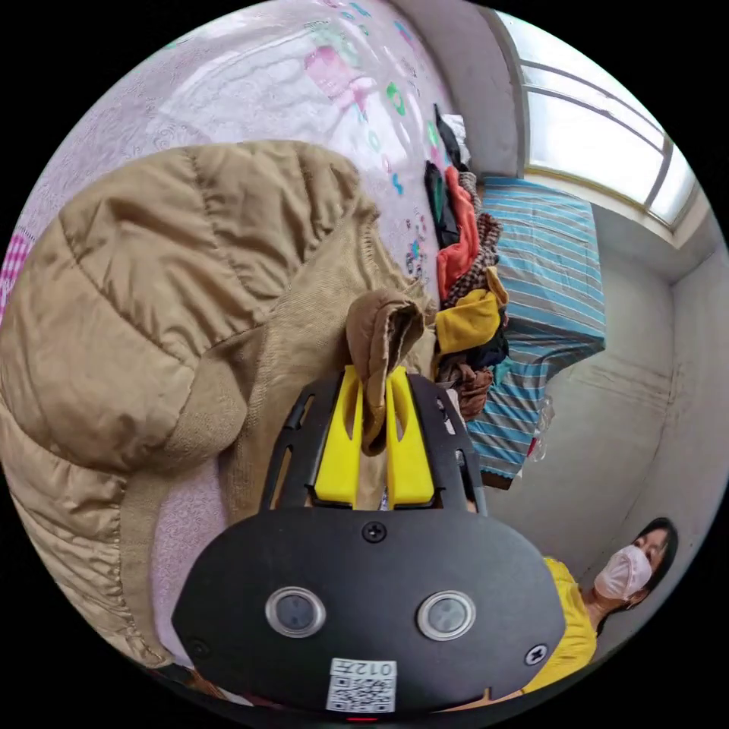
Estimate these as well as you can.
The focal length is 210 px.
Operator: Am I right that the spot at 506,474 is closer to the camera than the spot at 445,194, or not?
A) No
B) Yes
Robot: A
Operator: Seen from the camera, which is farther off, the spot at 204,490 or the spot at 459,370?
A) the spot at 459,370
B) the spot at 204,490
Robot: A
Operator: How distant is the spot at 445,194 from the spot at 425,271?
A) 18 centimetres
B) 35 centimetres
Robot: B
